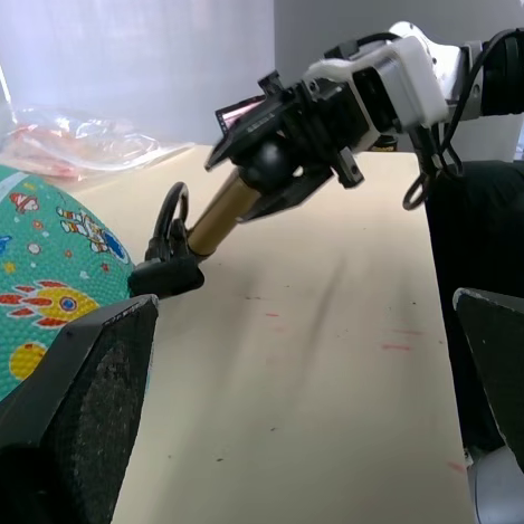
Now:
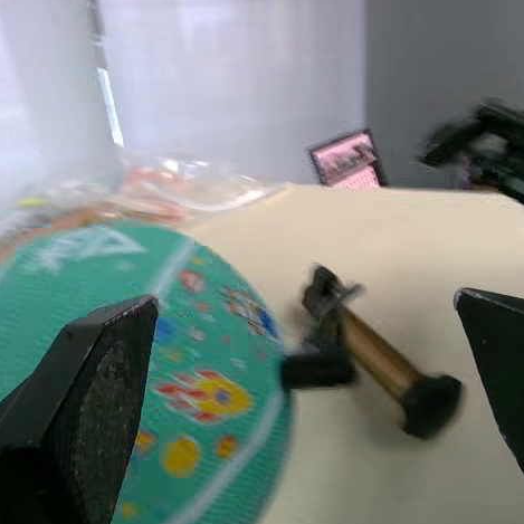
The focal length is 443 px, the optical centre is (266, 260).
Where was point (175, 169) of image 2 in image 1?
[66, 127]
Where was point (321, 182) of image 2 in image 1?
hidden
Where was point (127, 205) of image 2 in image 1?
[12, 164]
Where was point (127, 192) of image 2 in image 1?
[12, 151]
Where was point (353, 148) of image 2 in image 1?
hidden
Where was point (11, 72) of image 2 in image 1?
out of view
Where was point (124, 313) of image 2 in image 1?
on the gripper
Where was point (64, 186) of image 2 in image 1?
out of view
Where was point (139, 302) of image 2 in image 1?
on the gripper
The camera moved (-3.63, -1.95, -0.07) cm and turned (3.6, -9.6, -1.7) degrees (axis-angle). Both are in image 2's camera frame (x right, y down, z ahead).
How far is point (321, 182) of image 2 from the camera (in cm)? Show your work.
In image 1: hidden, so can't triangulate
Depth ≈ 113.3 cm
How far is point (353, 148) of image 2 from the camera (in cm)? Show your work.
In image 1: hidden, so can't triangulate
Depth ≈ 124.7 cm
